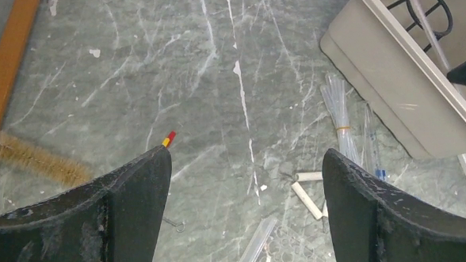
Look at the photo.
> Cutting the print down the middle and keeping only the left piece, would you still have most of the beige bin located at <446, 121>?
no
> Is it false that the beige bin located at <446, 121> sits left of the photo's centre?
yes
